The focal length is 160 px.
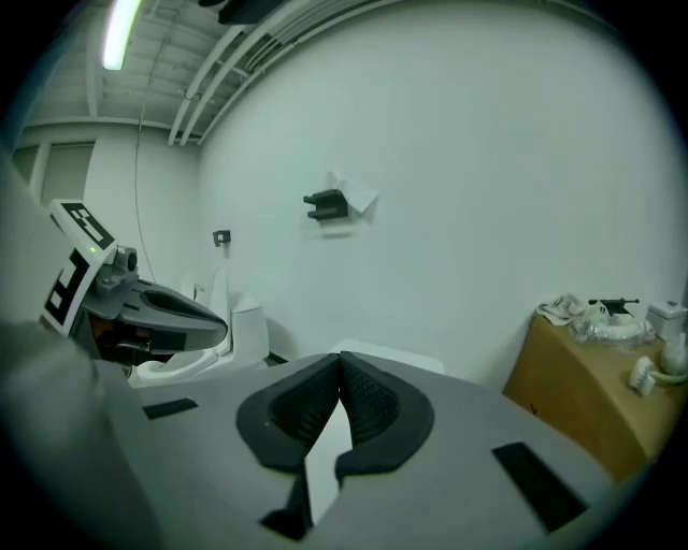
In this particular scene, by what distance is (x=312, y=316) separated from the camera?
852mm

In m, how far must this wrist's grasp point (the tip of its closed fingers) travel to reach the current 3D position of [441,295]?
0.562

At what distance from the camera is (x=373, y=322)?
0.681m

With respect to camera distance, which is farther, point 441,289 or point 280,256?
point 280,256

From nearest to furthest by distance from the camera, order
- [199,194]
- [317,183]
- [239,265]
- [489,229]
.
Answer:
[489,229]
[317,183]
[239,265]
[199,194]

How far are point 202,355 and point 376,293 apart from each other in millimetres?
866

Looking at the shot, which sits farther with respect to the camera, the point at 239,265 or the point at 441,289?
the point at 239,265

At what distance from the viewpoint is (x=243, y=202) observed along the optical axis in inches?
40.94

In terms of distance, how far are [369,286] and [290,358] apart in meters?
0.791

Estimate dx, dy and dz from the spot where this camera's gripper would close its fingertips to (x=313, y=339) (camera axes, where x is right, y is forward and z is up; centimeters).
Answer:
(-15.0, 77.2, -32.8)

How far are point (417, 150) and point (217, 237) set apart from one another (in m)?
1.507

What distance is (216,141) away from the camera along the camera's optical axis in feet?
4.135

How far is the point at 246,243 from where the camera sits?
1079 millimetres

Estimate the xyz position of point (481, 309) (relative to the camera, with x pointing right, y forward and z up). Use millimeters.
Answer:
(493, 463, -130)

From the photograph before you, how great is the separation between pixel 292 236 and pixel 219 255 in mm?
1052

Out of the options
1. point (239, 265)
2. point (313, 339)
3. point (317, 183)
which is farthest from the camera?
point (239, 265)

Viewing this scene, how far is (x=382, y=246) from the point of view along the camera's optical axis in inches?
24.18

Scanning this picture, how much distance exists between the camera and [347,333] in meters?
0.755

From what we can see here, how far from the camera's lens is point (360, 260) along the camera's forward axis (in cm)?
66.7

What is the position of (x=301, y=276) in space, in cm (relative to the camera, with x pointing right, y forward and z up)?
(-20.8, 84.3, -1.9)

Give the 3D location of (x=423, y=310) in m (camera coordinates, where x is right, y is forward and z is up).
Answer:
(0.311, 0.572, -0.144)

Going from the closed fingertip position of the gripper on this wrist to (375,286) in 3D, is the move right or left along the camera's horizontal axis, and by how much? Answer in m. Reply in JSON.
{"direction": "right", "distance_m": 0.148}

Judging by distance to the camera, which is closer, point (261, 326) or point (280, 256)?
point (261, 326)

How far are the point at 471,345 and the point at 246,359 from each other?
3.323 ft

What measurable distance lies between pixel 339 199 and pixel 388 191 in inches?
7.73

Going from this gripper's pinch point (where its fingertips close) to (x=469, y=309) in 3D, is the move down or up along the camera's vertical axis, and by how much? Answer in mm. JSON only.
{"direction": "down", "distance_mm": 79}

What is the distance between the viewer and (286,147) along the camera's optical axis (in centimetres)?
77.4
